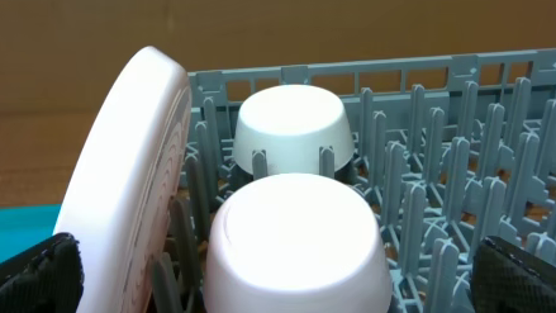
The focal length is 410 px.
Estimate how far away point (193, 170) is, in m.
0.33
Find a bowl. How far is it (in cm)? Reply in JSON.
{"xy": [296, 266], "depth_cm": 21.0}
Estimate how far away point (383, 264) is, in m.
0.23
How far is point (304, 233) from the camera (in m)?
0.23
